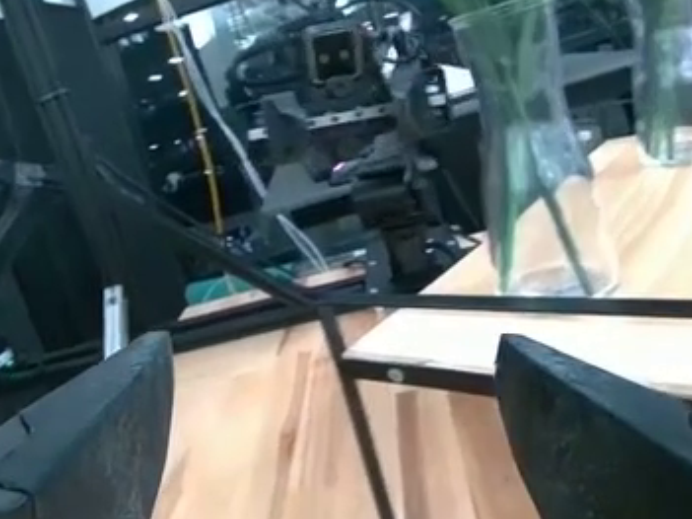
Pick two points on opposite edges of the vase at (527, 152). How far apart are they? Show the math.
Physical size ≈ 4.3 cm
Opposite edges: (483, 161), (577, 142)
Size in pixels = sqrt((577 - 483)^2 + (161 - 142)^2) = 96 px
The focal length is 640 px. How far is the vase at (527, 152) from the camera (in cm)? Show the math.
Depth = focal length * physical size / size in pixels = 640 * 4.3 / 96 = 28.7 cm
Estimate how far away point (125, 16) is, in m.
3.433
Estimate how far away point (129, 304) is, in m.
0.815
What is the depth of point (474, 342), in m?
0.301
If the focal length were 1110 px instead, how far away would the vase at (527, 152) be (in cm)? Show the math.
Depth = focal length * physical size / size in pixels = 1110 * 4.3 / 96 = 49.7 cm
